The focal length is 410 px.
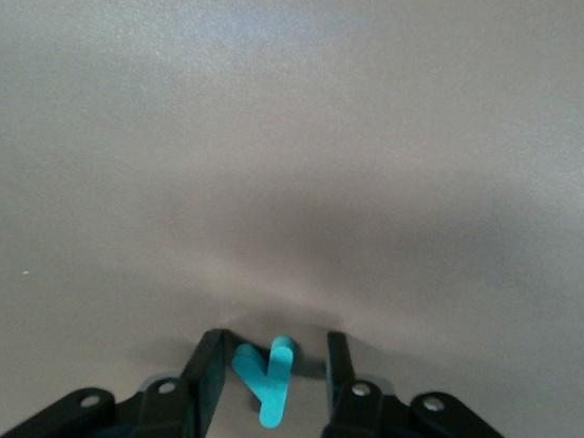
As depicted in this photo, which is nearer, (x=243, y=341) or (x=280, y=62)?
(x=280, y=62)

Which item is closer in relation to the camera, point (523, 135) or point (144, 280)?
point (523, 135)

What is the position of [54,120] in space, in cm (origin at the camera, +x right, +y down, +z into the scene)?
(-8.5, -3.5, 14.6)

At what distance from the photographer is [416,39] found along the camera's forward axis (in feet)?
0.429

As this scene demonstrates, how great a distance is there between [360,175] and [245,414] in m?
0.105

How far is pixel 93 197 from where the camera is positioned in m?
0.151

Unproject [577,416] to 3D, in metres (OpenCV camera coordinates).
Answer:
(0.110, 0.076, 0.155)

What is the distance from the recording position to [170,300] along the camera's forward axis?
157 mm

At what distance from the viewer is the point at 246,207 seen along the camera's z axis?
0.147 metres

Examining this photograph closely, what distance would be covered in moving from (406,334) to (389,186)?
5.6cm

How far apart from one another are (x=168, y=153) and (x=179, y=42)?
1.48 inches

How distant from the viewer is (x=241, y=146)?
14.3 centimetres

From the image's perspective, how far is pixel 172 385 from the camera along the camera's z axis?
12.1 cm

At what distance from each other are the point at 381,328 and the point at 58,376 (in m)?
0.131

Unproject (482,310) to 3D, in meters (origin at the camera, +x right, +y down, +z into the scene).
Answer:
(0.070, 0.034, 0.149)

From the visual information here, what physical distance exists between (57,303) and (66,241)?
2.6 cm

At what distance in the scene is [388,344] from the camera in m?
0.154

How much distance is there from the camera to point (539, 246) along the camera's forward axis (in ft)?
0.467

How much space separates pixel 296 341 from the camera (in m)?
0.157

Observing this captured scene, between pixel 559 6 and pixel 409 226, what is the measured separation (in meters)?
0.085

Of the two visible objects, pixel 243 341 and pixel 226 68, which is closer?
pixel 226 68
